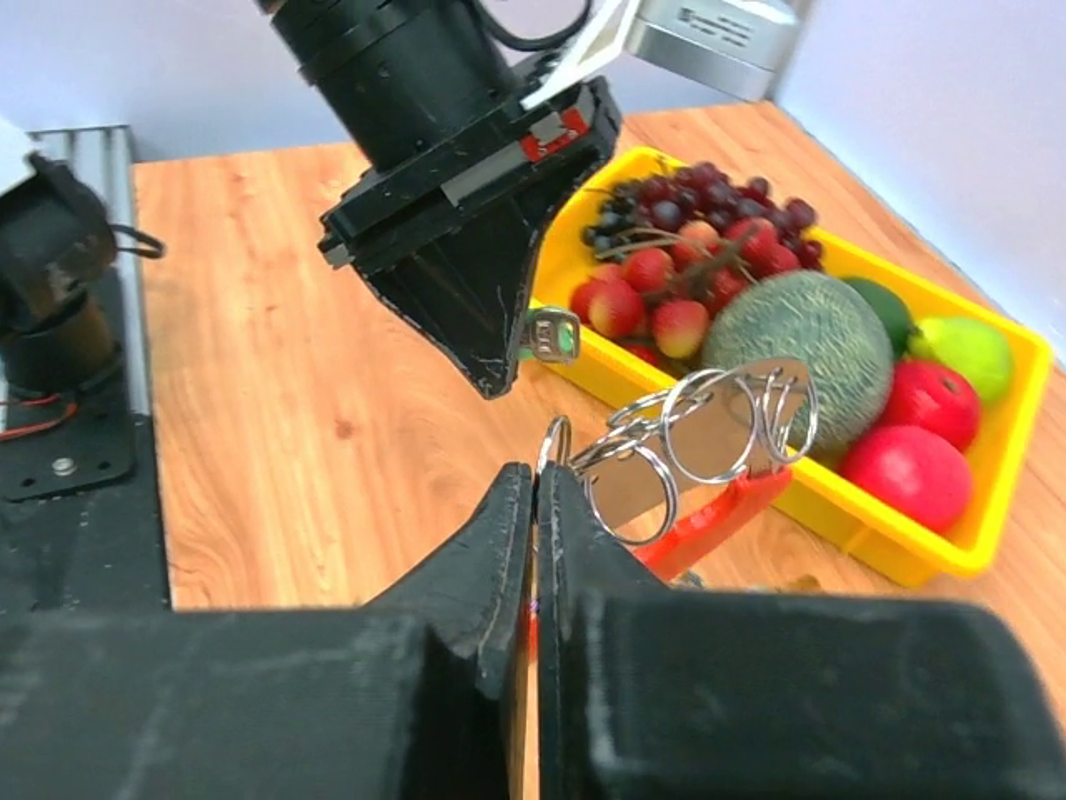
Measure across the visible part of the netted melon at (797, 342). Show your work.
Real size ≈ 11.1 cm
Edge pixels: (740, 295), (881, 410)
Apparent size = √((881 − 740)² + (410 − 295)²) = 182 px
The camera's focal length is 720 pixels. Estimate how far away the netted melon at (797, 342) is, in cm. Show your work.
Depth = focal length × real size ÷ apparent size = 720 × 11.1 ÷ 182 = 43.9 cm
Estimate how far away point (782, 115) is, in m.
0.845
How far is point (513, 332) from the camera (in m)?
0.275
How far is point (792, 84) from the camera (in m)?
0.857
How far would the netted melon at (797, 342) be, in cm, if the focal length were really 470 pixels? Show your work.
Depth = focal length × real size ÷ apparent size = 470 × 11.1 ÷ 182 = 28.7 cm
